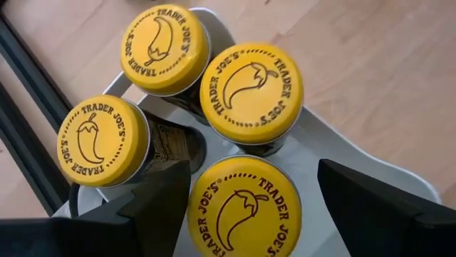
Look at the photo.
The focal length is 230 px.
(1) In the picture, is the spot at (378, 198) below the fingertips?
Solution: yes
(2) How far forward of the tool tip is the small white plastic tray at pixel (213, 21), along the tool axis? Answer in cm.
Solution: 7.0
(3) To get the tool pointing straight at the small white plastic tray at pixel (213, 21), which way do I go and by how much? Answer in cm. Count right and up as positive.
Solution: -2.1, 7.2
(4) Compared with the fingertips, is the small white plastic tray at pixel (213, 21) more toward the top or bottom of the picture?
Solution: top
